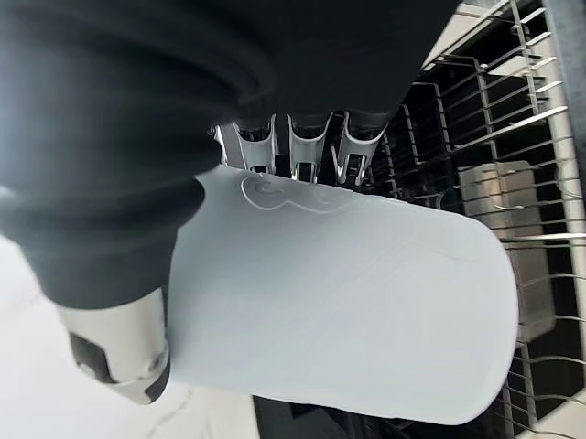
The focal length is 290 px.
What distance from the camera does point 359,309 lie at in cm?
9.2

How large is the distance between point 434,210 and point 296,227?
0.196 ft

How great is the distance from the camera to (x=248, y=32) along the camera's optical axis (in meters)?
0.050

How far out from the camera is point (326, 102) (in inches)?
3.12

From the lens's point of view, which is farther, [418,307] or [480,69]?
[480,69]

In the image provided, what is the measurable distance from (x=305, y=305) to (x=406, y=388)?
0.143 ft

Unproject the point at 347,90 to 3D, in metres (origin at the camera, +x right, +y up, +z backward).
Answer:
(0.017, 0.037, -0.073)

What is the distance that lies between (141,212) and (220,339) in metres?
0.054

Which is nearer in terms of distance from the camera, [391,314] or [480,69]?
[391,314]

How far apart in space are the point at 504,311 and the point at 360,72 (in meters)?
0.089

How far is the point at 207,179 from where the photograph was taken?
10.1 centimetres

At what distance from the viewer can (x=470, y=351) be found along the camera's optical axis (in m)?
0.093

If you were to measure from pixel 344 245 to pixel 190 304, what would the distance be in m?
0.053

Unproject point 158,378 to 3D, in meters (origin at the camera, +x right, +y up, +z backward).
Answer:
(-0.035, -0.042, -0.086)

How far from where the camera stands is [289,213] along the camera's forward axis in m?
0.100

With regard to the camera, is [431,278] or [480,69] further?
[480,69]

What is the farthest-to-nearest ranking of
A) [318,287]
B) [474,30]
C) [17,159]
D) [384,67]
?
1. [474,30]
2. [318,287]
3. [384,67]
4. [17,159]

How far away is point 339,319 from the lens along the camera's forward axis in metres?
0.092

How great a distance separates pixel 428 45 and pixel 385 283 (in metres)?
0.066

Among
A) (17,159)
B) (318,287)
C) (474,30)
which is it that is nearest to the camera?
(17,159)

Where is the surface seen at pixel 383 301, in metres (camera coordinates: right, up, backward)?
(0.034, -0.022, -0.094)

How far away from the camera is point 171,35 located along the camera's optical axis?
0.042 metres

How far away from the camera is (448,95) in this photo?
0.374 m
